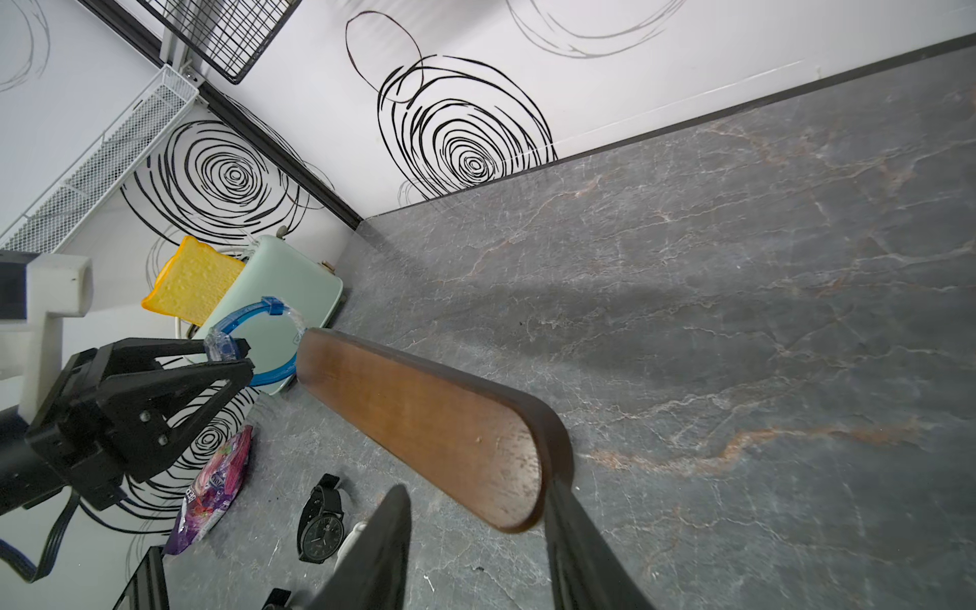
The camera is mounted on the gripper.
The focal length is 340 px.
(1) Which way should the wrist camera pan, right or left, to bring the black round-faced watch to the middle of the image?
Solution: Left
(2) After a pan to centre the black round-faced watch that stops halfway, on which side of centre does the black round-faced watch remain, left or right?
Solution: Left
(3) If both were the same real size, which would look bigger in the photo: the purple foil packet at column 208, row 496 or the black round-faced watch?
Solution: The black round-faced watch
(4) Someone ordered these by distance from the lens, farthest first: the purple foil packet at column 208, row 496, then the black round-faced watch. Is that wrong or correct?
Solution: Correct
